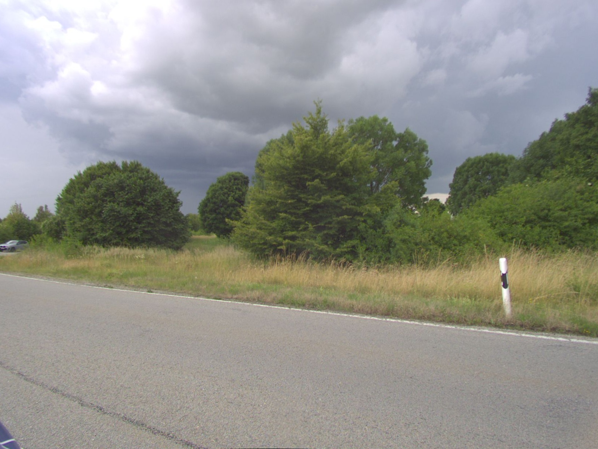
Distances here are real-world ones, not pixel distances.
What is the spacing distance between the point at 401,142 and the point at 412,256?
9.96m

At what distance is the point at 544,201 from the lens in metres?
17.1

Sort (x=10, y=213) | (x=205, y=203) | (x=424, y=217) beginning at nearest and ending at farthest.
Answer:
(x=424, y=217) < (x=205, y=203) < (x=10, y=213)

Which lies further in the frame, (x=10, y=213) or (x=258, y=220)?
(x=10, y=213)

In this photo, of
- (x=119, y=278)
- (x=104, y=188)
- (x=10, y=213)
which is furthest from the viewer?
(x=10, y=213)

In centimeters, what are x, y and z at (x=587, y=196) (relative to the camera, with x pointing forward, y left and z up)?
(1712, -1246, 119)

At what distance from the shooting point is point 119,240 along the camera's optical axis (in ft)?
83.1

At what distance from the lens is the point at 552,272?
9.15 meters

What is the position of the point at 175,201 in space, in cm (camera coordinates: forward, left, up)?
(2952, 1002, 178)

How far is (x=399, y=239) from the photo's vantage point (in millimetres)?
13307

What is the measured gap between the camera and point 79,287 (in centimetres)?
1082

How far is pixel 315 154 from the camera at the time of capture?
15.6 metres

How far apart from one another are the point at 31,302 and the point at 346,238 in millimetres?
11359

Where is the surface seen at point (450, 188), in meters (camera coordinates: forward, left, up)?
(42.02, -16.51, 3.83)

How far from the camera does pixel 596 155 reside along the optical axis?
2070 cm

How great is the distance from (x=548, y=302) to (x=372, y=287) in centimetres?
349

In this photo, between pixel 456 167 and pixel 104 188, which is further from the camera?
pixel 456 167

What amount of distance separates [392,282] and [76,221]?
958 inches

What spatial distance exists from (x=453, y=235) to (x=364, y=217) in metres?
4.12

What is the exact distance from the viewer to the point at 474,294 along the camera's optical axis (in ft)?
26.8

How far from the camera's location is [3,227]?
197 feet

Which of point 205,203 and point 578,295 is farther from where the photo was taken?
point 205,203

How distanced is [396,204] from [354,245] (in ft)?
7.77
